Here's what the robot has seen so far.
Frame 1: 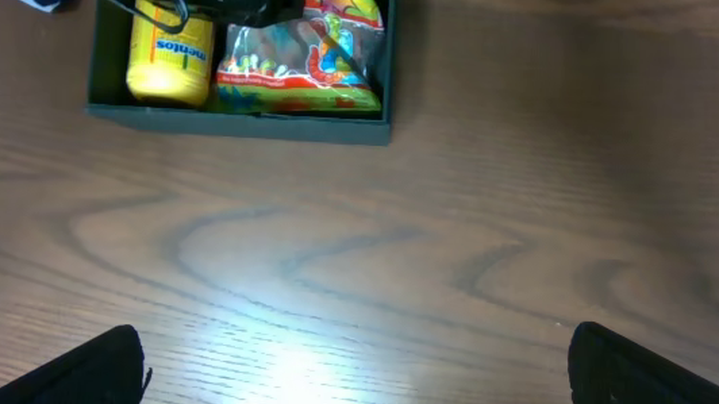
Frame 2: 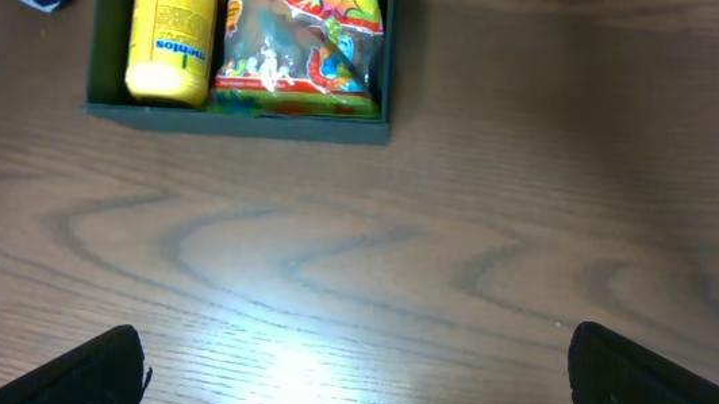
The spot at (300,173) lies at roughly 0.347 metres from the camera.
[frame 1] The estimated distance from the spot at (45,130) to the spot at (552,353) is 0.445 metres.
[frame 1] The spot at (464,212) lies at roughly 0.341 metres from the camera.
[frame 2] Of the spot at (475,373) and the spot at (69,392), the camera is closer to the spot at (69,392).
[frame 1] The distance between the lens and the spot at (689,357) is 0.331 metres.
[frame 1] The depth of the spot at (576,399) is 0.090 metres.
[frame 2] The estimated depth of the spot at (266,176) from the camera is 0.348 metres.
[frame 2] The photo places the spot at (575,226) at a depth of 0.337 metres.
